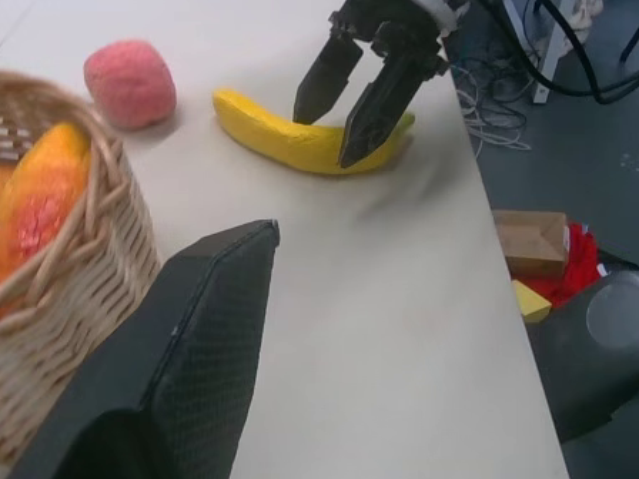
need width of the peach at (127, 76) about 5.2cm
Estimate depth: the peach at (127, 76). about 38.2cm
